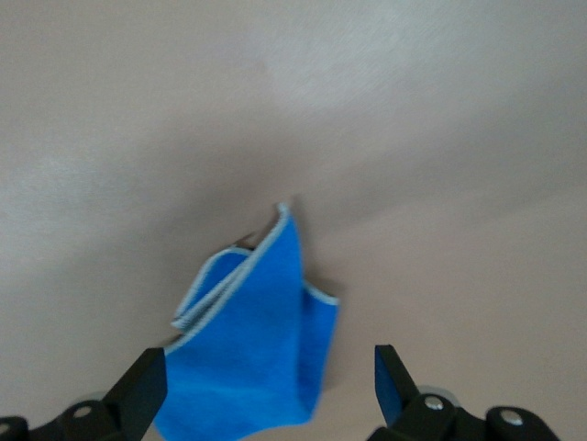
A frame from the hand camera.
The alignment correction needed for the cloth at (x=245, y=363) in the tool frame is 0.025 m left and 0.056 m down.
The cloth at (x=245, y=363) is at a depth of 0.262 m.
